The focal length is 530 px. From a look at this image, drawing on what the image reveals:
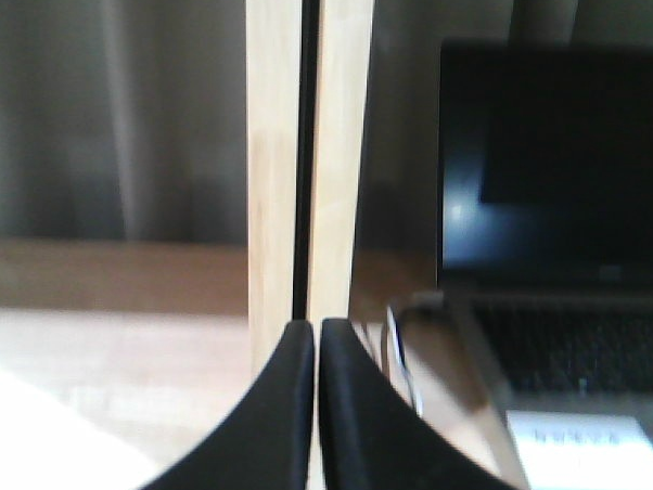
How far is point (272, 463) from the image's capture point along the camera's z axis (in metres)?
0.064

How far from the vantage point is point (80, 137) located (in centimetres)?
52.0

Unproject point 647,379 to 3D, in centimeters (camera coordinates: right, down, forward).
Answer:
(19.9, 8.4, 34.4)

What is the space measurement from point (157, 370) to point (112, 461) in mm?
76

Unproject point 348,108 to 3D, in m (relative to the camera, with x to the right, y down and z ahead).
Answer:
(0.008, -0.049, 0.193)

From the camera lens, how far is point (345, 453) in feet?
0.223

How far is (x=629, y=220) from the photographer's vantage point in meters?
0.465

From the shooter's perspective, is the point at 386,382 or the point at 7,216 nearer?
the point at 386,382

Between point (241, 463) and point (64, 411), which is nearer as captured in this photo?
point (241, 463)

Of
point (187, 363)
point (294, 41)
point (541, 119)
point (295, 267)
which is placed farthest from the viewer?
point (541, 119)

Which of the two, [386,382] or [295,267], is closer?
[386,382]

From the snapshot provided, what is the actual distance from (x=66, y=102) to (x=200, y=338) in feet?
0.913

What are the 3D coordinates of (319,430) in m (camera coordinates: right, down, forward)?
(-0.001, 0.032, 0.095)

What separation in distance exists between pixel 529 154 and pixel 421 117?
0.424 ft

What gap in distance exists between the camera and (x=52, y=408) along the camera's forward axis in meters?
0.343

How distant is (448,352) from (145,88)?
376 mm

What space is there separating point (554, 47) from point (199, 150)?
34.5 cm

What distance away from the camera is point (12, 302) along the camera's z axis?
1.454 feet

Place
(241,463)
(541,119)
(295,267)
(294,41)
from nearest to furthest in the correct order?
(241,463), (294,41), (295,267), (541,119)

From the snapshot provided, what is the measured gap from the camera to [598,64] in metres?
0.442

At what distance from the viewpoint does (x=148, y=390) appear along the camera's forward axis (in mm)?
363

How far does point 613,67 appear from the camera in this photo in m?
0.444

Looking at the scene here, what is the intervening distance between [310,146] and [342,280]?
0.054 meters
